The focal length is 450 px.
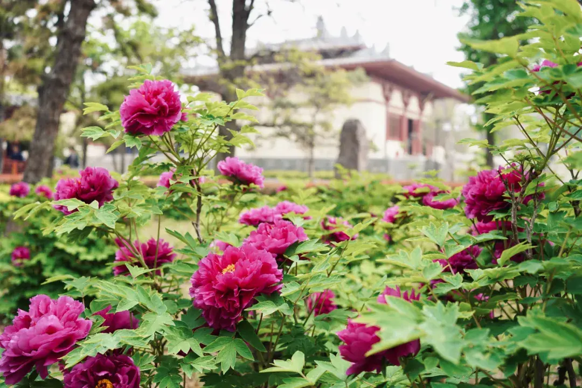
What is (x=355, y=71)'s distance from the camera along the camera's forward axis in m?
15.6

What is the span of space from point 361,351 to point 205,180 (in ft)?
3.71

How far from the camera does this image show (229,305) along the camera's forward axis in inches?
41.1

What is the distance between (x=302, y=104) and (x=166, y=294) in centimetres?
1428

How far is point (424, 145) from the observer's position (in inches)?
972

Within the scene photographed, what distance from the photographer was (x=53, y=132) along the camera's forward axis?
548cm

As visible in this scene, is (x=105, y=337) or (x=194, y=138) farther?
(x=194, y=138)

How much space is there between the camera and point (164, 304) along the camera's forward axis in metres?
1.14

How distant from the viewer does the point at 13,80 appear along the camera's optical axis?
1040cm

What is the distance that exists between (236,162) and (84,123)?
11.0m

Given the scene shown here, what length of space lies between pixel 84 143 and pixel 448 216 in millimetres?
16853

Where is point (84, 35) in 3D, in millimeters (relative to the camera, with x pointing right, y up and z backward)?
(-2576, 1977, -5609)

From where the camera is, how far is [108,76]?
12602mm

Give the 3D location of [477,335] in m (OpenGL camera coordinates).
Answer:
(0.28, -0.22, -0.68)

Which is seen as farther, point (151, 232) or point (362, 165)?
point (362, 165)

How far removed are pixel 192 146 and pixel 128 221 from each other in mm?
473

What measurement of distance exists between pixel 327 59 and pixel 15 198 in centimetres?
1725

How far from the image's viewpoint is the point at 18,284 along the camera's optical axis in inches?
139

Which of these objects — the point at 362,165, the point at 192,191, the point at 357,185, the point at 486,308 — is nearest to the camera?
the point at 486,308

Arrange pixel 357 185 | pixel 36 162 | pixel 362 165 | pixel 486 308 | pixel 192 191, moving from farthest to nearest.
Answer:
pixel 362 165 > pixel 36 162 > pixel 357 185 > pixel 192 191 > pixel 486 308

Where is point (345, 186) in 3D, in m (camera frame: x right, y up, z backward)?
(0.41, 0.05, -3.36)

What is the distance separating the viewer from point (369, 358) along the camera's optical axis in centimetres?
80

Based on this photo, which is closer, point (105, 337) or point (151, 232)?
point (105, 337)
